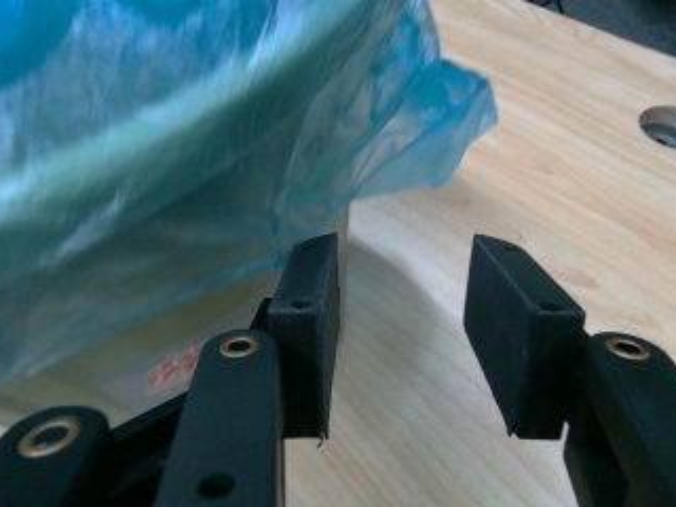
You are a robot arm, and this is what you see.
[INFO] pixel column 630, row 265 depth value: 267 mm
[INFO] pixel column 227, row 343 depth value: 72 mm
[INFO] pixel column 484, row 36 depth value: 414 mm
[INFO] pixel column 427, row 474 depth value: 214 mm
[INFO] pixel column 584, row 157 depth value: 319 mm
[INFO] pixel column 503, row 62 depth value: 390 mm
